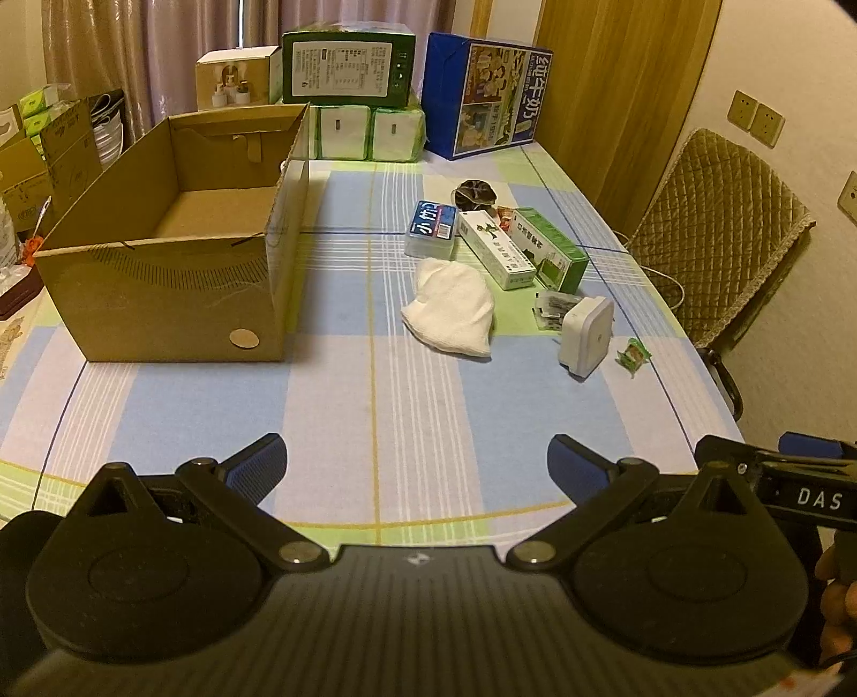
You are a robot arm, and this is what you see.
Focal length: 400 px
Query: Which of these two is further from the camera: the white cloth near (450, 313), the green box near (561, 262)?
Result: green box
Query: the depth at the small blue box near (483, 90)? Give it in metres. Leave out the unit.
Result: 0.608
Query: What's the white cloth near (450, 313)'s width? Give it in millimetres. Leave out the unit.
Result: 76
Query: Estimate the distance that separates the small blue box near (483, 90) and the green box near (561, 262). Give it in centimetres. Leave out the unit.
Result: 40.4
